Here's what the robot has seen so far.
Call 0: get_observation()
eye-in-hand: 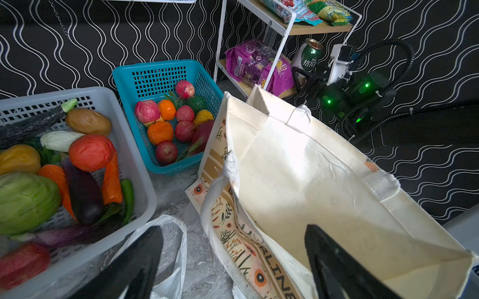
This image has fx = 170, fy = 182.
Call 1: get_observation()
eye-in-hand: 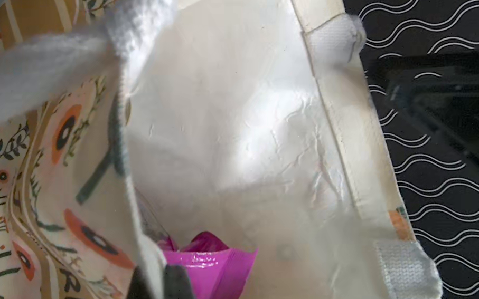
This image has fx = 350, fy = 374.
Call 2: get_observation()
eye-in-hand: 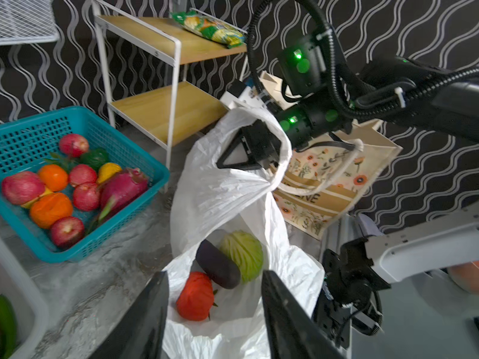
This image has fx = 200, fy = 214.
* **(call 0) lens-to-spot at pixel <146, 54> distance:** 50 cm
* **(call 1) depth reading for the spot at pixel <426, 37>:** 60 cm
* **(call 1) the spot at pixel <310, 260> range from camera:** 30 cm
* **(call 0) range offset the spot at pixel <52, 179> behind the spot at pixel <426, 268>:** 12 cm
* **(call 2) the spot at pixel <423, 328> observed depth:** 54 cm
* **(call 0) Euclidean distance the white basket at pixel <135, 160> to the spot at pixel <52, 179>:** 15 cm
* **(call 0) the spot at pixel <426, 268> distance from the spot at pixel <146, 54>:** 69 cm
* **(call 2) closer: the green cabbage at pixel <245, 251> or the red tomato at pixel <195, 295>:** the red tomato
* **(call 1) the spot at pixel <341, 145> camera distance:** 29 cm
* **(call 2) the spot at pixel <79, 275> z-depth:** 35 cm
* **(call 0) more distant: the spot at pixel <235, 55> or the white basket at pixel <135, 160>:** the spot at pixel <235, 55>
